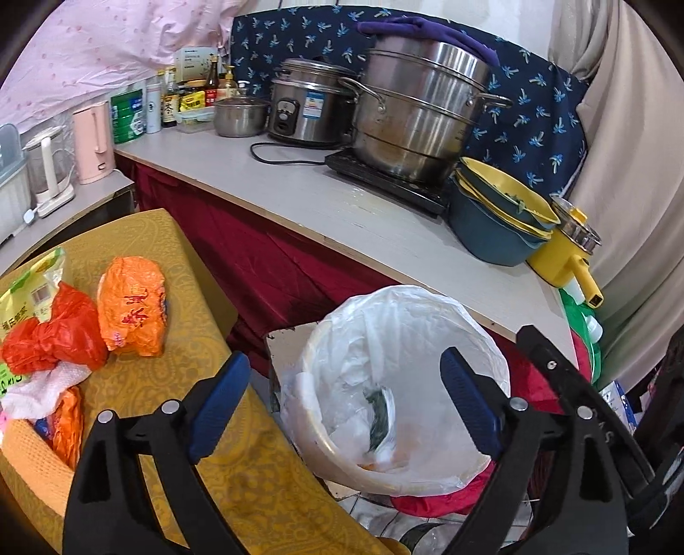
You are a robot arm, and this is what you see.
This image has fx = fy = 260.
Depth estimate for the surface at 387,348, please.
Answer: Around 40.4 cm
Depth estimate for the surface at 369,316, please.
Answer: Around 33.5 cm
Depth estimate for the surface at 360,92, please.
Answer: Around 44.8 cm
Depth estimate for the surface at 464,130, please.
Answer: Around 44.2 cm
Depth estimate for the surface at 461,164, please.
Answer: Around 44.7 cm
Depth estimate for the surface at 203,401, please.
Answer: Around 7.4 cm
